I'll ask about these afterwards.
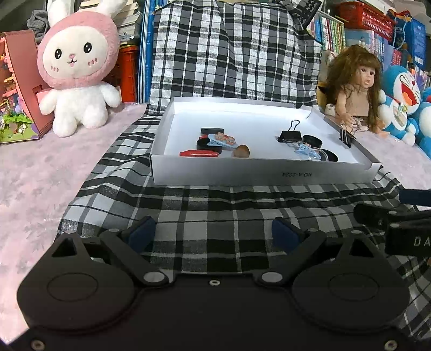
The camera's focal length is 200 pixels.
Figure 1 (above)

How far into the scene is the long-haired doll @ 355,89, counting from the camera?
about 38.3cm
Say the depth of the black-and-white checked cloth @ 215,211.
about 17.8cm
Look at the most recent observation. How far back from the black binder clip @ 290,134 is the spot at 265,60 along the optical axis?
about 10.1cm
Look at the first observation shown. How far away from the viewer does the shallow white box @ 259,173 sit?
about 20.2cm
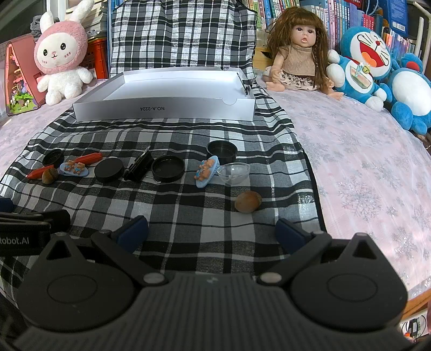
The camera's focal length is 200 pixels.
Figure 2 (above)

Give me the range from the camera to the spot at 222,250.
about 13.5cm
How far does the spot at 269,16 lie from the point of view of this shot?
about 46.3cm
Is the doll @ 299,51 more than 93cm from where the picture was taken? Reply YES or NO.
NO
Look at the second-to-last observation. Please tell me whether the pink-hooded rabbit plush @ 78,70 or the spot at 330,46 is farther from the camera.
the spot at 330,46
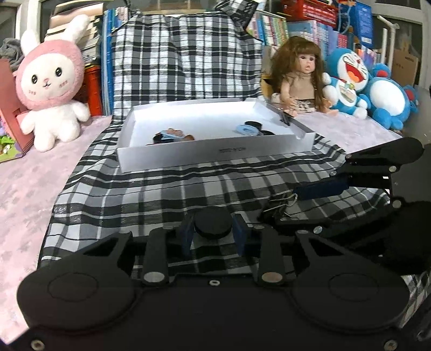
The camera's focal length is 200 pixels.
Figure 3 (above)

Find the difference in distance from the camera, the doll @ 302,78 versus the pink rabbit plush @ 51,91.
about 21.0cm
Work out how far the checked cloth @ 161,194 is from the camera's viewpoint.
about 21.0cm
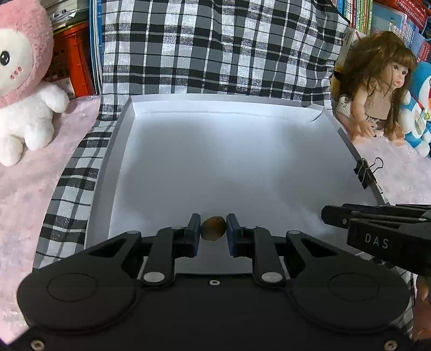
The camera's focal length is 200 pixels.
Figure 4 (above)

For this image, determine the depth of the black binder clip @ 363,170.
about 21.1cm
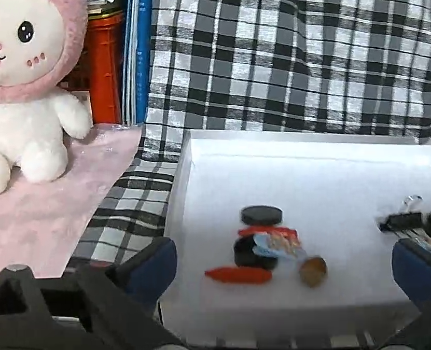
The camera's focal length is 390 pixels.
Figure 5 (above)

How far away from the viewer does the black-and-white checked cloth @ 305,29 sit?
about 40.6cm
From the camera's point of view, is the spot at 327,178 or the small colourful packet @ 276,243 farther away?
the spot at 327,178
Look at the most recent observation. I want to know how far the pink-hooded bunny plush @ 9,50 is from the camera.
about 29.7cm
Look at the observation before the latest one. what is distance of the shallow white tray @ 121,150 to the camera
about 21.3cm
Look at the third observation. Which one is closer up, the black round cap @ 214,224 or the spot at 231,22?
the black round cap @ 214,224
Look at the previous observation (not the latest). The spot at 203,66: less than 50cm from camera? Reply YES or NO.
YES
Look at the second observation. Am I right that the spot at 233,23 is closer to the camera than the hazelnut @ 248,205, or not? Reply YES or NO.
NO
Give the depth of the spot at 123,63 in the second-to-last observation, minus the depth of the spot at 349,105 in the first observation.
-17.7cm
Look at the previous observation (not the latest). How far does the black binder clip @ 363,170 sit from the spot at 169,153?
about 24.9cm
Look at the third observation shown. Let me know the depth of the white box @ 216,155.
about 27.0cm
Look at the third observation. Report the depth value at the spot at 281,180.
about 23.4cm
